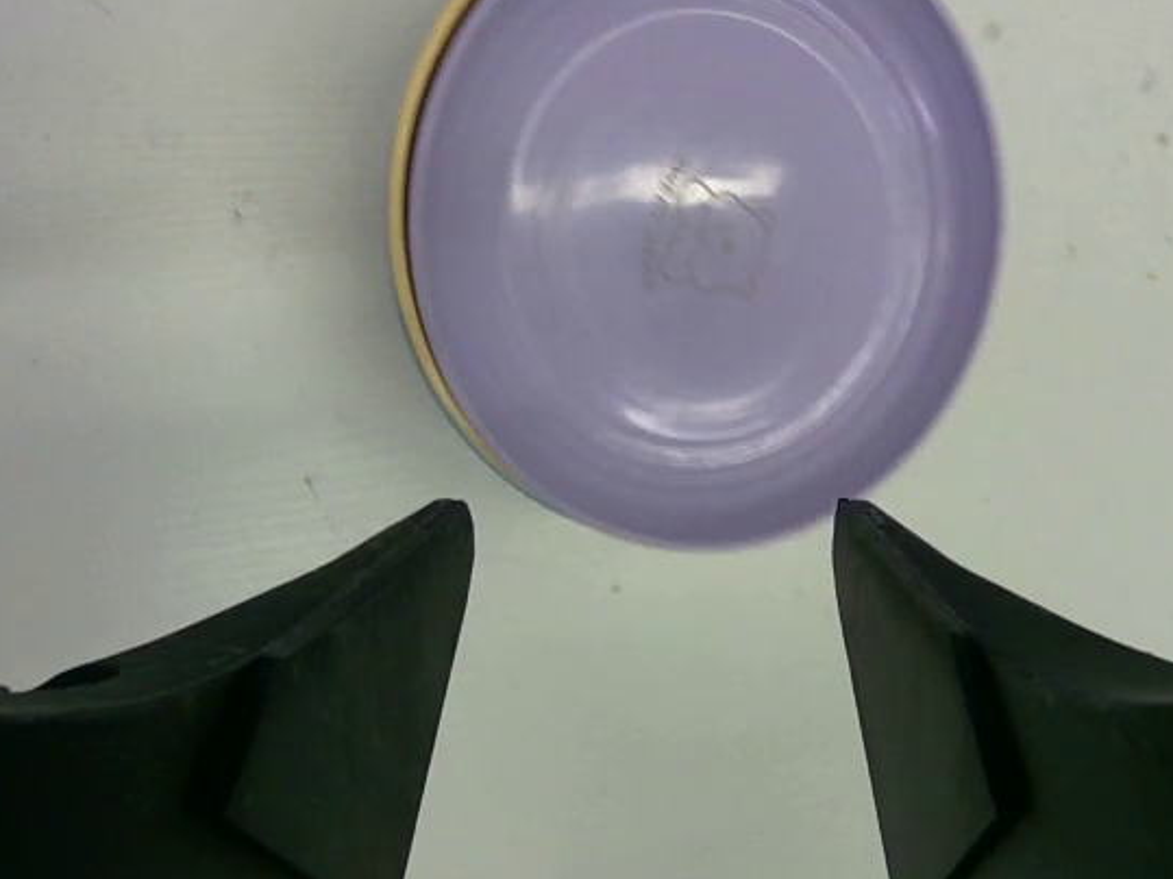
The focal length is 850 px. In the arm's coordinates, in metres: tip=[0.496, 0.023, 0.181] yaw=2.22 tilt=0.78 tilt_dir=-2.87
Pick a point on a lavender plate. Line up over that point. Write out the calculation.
Lavender plate: pixel (699, 216)
Going straight down, the gripper lands at: (526, 408)
Offset right in the picture ≈ 0.059 m
Offset up in the picture ≈ 0.061 m
Picture right, in the arm's axes = (cos(yaw), sin(yaw)) = (cos(2.22), sin(2.22)) = (-0.605, 0.797)
Picture up, in the arm's axes = (-sin(yaw), cos(yaw)) = (-0.797, -0.605)
Move = offset right · picture right + offset up · picture up = 0.059 · (-0.605, 0.797) + 0.061 · (-0.797, -0.605) = (-0.084, 0.010) m
Target = tip + move = (0.496, 0.023) + (-0.084, 0.010) = (0.412, 0.033) m
Distance to move = √((-0.084)² + 0.010²) = 0.085 m
Lined up to begin with (within 0.02 m)? 0.085 ≥ 0.02, so no
